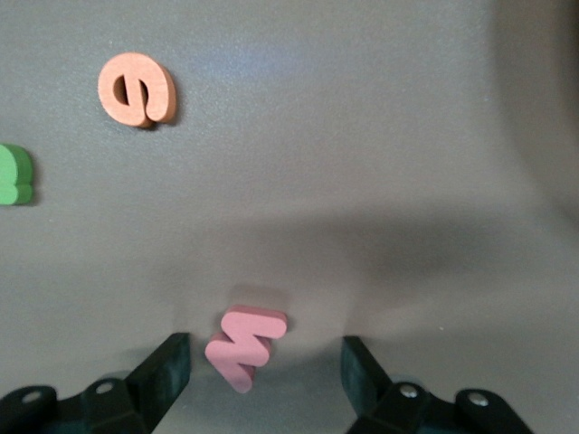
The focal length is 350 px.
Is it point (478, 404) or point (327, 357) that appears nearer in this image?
point (478, 404)

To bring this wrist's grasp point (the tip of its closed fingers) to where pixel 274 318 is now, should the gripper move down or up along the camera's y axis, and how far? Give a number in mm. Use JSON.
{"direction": "up", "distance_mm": 21}

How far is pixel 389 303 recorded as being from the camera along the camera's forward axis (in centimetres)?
14.2

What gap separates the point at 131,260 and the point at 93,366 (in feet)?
0.168

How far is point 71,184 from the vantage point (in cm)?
13.8

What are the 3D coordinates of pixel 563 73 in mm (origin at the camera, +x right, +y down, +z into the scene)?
(99, -53, 127)

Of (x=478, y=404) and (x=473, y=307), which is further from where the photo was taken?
(x=473, y=307)

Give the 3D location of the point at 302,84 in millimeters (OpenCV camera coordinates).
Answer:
(4, -50, 131)

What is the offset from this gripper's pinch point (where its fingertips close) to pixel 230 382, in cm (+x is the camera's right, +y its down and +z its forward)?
(-1.4, 0.7, -2.2)

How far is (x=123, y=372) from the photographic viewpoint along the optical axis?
0.149 meters

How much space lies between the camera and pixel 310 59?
0.426 feet

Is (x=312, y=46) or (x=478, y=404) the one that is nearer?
(x=478, y=404)

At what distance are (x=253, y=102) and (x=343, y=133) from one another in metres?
0.036

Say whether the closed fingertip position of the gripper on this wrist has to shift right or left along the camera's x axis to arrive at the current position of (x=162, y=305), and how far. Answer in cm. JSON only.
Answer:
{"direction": "left", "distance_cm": 4.3}

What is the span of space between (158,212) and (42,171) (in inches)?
1.92

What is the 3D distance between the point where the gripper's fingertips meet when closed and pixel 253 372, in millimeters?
20

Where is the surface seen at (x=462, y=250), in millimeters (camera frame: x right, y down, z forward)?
(68, 13, 138)

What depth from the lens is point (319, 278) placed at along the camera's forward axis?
141 mm

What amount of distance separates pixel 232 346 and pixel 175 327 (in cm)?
2.7

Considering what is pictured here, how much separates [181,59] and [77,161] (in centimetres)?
5.7

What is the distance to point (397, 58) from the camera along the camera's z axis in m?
0.129

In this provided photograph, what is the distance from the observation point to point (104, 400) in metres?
0.104

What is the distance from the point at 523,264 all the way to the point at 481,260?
0.055ft

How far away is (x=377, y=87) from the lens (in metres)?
0.131

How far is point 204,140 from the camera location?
0.442ft
